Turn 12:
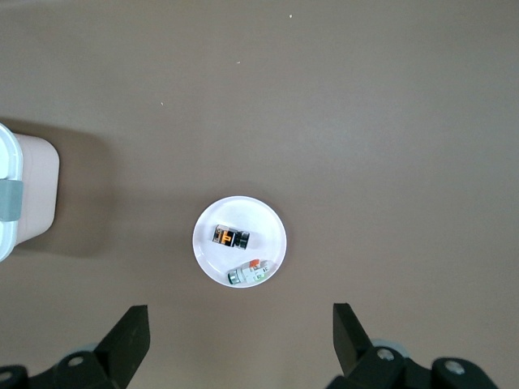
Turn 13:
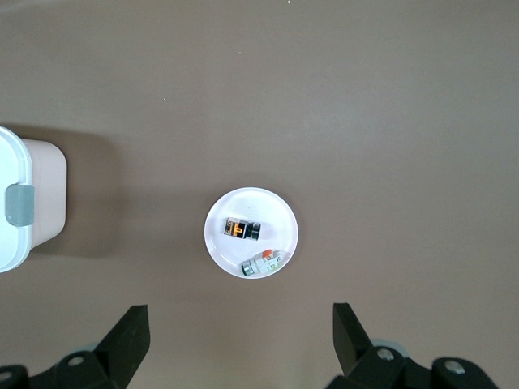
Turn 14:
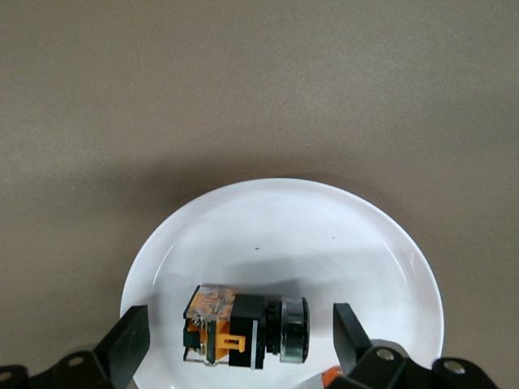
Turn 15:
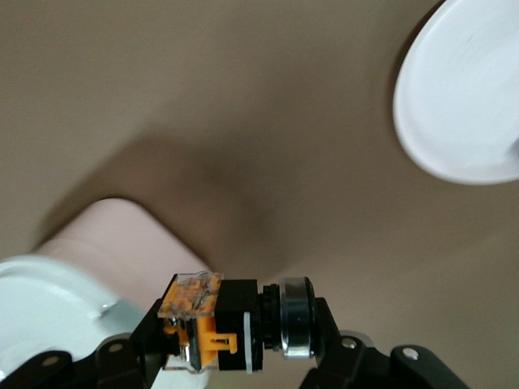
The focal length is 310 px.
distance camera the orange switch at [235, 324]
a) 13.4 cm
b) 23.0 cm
a
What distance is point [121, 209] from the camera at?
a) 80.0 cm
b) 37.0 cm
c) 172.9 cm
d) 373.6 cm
b
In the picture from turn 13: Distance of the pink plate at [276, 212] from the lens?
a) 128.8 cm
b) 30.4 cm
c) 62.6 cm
c
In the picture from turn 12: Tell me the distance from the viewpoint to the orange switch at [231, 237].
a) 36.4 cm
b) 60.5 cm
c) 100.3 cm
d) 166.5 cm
b
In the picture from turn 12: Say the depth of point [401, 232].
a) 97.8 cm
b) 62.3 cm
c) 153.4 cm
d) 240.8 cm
b
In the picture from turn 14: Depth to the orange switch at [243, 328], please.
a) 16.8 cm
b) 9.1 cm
a
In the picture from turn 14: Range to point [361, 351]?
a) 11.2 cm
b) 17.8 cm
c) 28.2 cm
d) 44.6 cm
a
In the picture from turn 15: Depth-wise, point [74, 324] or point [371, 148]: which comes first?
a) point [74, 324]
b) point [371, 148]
a
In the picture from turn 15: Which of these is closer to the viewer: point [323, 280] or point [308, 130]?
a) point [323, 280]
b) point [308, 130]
b
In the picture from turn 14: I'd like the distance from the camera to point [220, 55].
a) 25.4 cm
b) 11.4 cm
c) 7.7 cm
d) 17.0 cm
d
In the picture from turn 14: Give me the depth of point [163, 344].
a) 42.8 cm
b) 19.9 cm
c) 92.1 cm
b
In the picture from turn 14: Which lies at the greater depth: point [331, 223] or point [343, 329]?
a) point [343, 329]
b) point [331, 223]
b
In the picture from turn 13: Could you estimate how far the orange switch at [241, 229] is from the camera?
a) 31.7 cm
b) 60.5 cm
b
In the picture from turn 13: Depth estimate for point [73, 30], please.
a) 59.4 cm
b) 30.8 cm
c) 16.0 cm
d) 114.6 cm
a
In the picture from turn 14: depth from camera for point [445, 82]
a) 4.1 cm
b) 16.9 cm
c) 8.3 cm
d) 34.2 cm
b
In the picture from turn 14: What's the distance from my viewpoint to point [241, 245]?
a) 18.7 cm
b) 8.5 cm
a
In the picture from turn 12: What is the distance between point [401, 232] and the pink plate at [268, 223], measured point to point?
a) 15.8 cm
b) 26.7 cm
b
